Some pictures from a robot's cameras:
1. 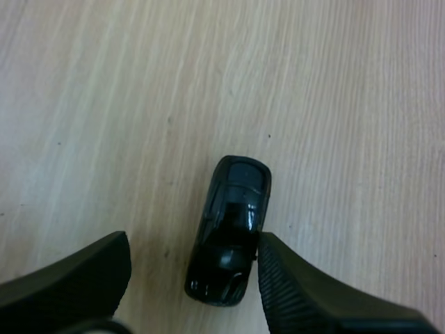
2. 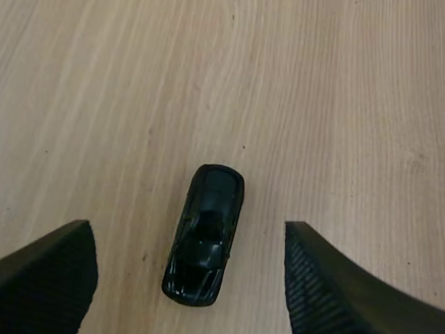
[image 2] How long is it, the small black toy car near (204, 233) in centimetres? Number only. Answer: 6.8
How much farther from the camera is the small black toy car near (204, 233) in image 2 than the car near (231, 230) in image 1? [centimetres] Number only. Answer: 7.1
